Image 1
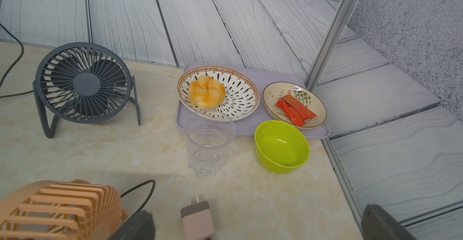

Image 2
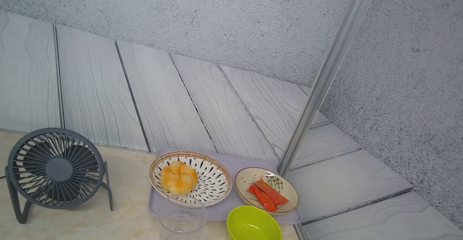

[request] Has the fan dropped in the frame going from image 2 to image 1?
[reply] No
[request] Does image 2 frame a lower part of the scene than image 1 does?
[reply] No
